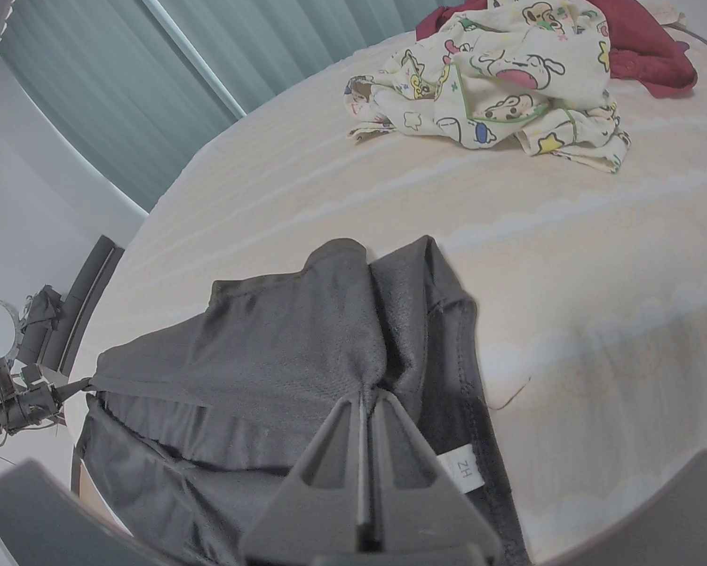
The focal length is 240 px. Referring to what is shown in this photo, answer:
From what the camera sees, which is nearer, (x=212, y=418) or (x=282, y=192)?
(x=212, y=418)

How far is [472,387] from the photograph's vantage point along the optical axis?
0.098 m

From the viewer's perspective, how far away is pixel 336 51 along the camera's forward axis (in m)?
0.968

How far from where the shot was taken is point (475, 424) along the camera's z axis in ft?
0.298

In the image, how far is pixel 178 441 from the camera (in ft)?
0.538

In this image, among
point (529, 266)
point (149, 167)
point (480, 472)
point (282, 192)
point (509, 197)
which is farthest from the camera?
point (149, 167)

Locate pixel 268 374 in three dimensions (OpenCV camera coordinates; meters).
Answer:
(-0.052, 0.057, 0.142)

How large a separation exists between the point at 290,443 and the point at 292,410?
0.067ft

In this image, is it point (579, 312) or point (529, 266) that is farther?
point (529, 266)

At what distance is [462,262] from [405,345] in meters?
0.064

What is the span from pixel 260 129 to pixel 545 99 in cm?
71.8

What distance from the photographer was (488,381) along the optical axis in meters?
0.102

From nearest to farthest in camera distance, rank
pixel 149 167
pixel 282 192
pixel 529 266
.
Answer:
1. pixel 529 266
2. pixel 282 192
3. pixel 149 167

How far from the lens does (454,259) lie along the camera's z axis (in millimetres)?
141

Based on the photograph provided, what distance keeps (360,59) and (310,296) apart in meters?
0.875

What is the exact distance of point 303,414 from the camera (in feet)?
0.399

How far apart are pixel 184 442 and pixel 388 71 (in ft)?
1.488

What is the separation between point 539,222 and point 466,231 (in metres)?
0.047

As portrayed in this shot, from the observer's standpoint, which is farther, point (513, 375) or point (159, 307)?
point (159, 307)

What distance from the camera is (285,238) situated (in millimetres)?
234

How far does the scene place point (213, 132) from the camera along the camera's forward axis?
1.347m

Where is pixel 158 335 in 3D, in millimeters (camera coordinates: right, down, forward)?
(-229, 65, 240)

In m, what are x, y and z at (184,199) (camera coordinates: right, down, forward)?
(-0.501, -0.238, 0.608)
